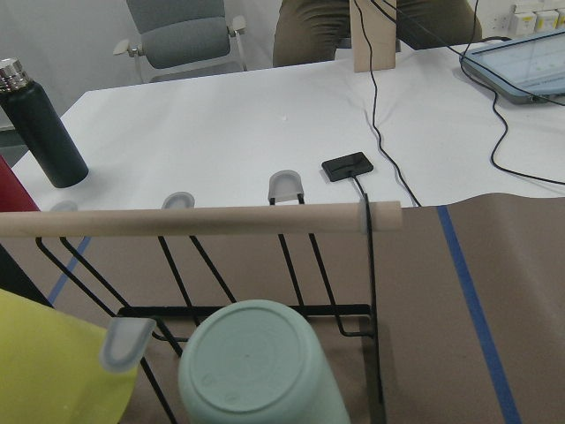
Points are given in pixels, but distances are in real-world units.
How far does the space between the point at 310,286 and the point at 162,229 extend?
0.203m

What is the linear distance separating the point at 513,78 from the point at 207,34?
1.545m

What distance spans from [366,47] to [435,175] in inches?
16.74

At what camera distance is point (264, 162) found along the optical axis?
735 mm

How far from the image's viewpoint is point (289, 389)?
0.149 m

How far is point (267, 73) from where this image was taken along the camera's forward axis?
1.035m

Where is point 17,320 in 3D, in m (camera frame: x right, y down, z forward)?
(-0.127, 0.051, 0.195)

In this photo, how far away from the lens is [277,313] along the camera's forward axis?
0.173m

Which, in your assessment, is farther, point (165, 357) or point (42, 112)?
point (42, 112)

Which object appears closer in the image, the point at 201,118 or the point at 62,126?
the point at 62,126

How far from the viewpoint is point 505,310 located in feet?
1.077

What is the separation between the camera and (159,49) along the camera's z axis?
196.4 cm

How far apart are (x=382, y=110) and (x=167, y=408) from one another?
68.4 cm

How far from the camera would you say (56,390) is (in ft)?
0.637

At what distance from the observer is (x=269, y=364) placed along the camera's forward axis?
0.158m

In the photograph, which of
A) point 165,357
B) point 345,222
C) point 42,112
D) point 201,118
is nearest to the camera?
point 345,222

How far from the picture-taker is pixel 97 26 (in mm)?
2185

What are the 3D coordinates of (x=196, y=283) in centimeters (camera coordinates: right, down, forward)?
(-8.5, 6.8, 40.3)

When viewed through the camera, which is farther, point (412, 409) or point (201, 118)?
point (201, 118)

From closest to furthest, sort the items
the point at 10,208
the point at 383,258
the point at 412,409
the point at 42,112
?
the point at 412,409, the point at 383,258, the point at 10,208, the point at 42,112

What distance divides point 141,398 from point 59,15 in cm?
243.8

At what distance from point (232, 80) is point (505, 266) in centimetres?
84.1

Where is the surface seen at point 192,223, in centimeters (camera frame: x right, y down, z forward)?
(-4.4, 0.5, 19.9)
